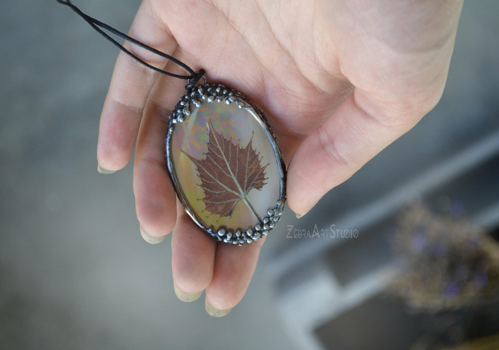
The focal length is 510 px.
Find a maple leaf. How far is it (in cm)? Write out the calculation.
Position in the image: (228, 173)
Edge pixels: (209, 119), (231, 215)
Apparent span = sqrt((231 - 209)**2 + (215 - 119)**2) = 98 px
True span ~ 3.5 cm
Depth = focal length * true span / apparent span = 510 * 3.5 / 98 = 18.2 cm
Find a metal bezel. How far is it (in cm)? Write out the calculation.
Position in the image: (246, 104)
Edge pixels: (199, 85), (253, 239)
Apparent span = sqrt((253 - 199)**2 + (239 - 85)**2) = 163 px
True span ~ 5.8 cm
Depth = focal length * true span / apparent span = 510 * 5.8 / 163 = 18.1 cm
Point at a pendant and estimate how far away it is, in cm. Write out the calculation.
Position in the image: (225, 164)
Edge pixels: (198, 85), (252, 241)
Apparent span = sqrt((252 - 198)**2 + (241 - 85)**2) = 165 px
True span ~ 5.9 cm
Depth = focal length * true span / apparent span = 510 * 5.9 / 165 = 18.2 cm
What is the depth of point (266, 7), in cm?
17.7
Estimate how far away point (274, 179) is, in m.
0.181
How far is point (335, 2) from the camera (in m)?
0.154
